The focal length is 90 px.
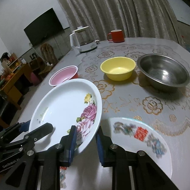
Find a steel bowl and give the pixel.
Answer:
(164,71)

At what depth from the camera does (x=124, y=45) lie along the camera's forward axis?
0.507m

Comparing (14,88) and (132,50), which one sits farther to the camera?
(14,88)

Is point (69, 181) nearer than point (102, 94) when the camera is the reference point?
Yes

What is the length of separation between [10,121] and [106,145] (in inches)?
109.81

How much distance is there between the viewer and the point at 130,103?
22.3cm

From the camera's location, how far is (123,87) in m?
0.268

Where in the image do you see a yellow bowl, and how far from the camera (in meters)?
(118,68), 0.332 meters

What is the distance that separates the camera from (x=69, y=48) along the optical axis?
1.891m

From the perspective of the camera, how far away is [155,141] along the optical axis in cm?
11.3

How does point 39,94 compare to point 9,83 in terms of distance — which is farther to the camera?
point 9,83

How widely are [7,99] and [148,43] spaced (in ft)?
9.601

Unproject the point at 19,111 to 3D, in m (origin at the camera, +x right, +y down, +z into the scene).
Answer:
(-2.001, 0.394, 1.851)

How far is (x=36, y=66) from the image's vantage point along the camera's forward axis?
2.174 meters

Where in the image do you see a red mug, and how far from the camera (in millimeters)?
[116,36], 548 millimeters

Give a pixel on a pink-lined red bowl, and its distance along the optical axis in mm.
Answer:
[63,74], 364 mm

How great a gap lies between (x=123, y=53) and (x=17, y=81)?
9.548 ft

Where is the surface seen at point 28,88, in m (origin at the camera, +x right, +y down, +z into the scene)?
(-2.124, -0.247, 2.483)

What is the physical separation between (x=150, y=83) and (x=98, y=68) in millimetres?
221

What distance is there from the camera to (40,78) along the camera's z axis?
2335 millimetres

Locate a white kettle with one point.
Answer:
(83, 39)

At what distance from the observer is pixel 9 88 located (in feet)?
5.499
